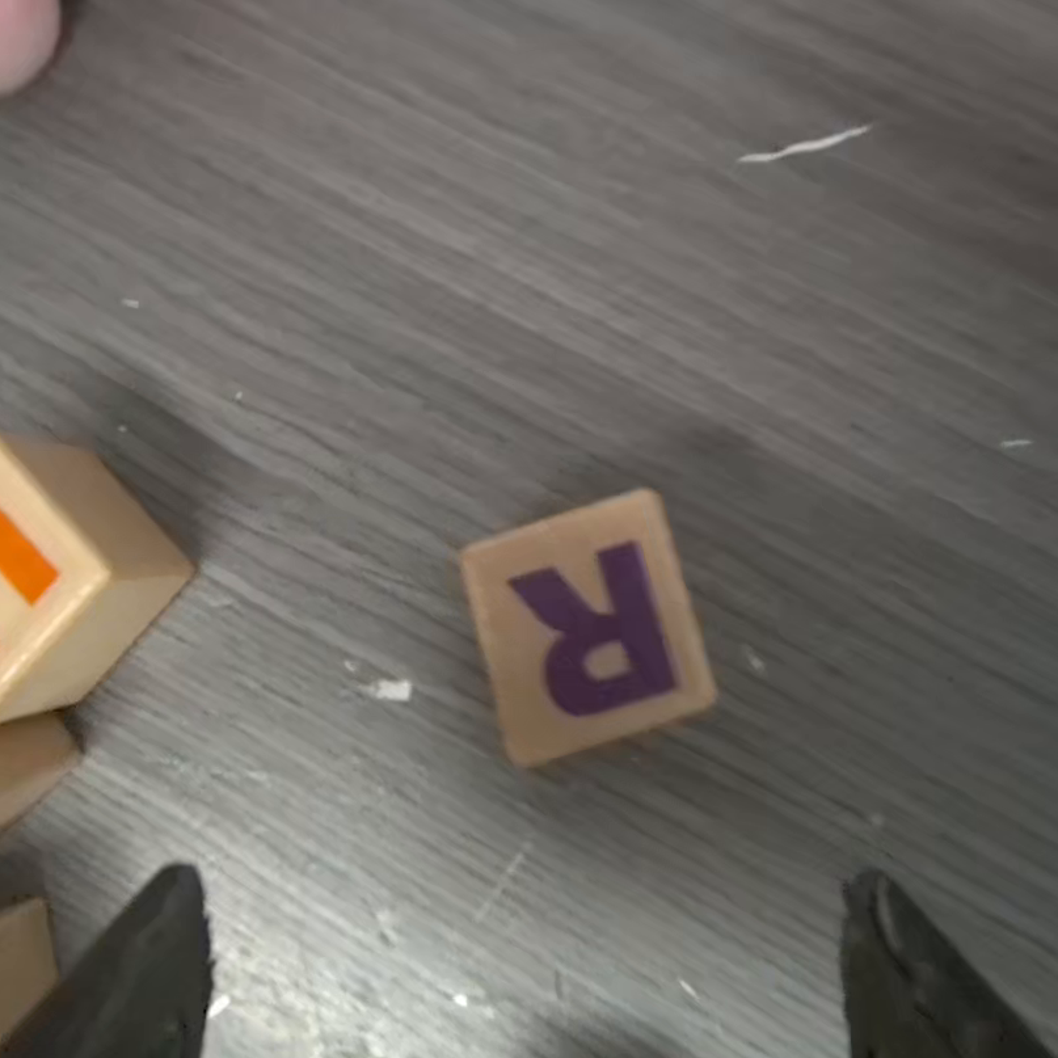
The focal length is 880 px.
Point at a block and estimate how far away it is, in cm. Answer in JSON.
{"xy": [577, 589], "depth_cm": 12.1}
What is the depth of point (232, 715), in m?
0.15
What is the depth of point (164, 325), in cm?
16.3
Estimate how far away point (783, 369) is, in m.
0.15
